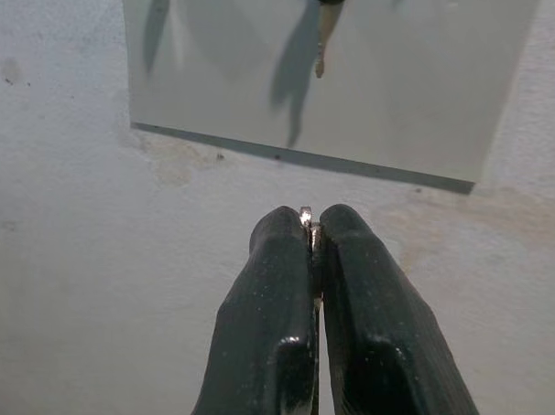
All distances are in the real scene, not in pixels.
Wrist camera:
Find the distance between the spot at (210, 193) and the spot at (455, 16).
25.5 centimetres.
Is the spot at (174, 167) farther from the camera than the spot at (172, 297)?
No.
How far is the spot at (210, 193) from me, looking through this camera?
37.4 centimetres.
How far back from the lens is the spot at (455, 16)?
25.1 centimetres.
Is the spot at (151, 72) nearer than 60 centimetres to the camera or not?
Yes.
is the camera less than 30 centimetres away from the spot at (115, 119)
No.
